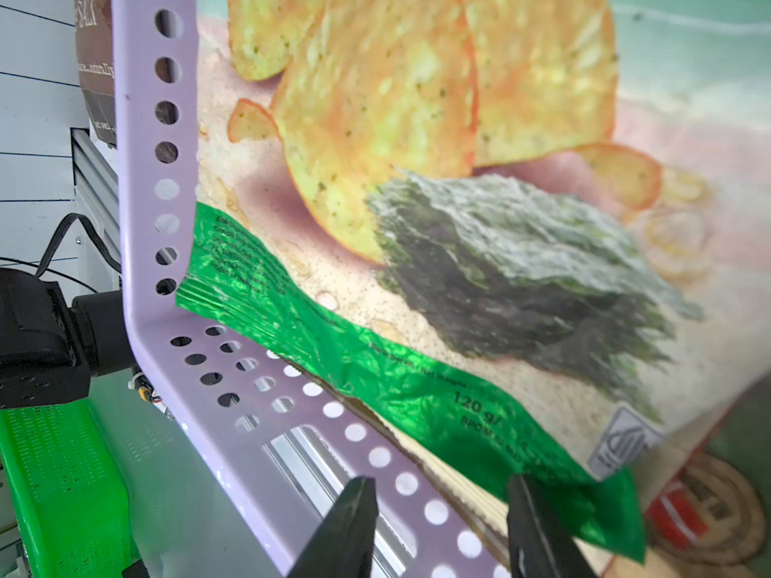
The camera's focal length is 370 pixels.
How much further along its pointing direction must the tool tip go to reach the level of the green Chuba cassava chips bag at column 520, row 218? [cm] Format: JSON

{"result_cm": 1.5}

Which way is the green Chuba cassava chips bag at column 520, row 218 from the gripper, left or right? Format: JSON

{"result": "right"}

